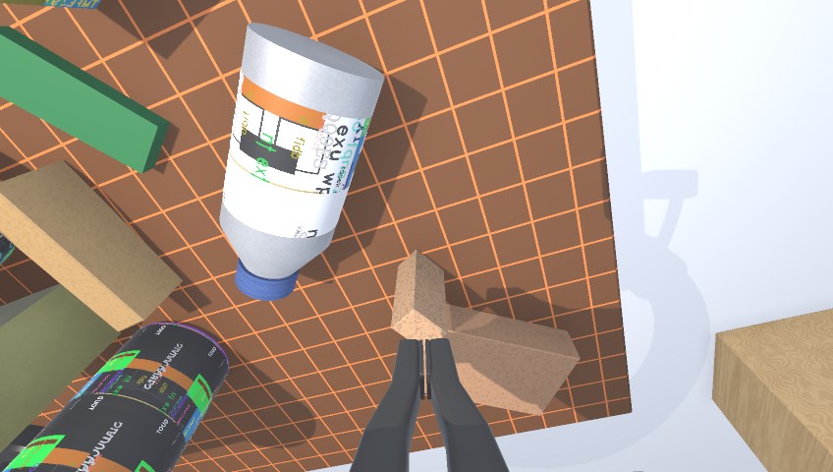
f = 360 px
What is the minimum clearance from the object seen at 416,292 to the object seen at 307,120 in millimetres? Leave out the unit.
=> 43
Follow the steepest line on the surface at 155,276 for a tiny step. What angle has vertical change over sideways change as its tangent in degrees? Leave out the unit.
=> 90
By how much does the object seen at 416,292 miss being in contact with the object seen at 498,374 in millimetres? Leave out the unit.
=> 11
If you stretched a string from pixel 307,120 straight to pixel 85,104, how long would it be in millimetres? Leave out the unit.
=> 121
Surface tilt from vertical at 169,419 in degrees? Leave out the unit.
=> 0
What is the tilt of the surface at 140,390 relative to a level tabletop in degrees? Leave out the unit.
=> 90
